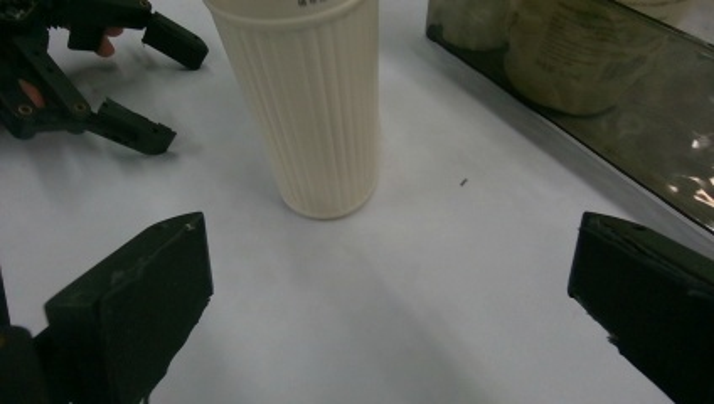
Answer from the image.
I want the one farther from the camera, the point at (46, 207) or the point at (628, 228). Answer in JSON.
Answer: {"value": "point at (46, 207)"}
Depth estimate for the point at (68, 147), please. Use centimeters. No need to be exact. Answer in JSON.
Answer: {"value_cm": 24}
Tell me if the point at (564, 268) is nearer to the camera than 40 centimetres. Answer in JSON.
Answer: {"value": true}
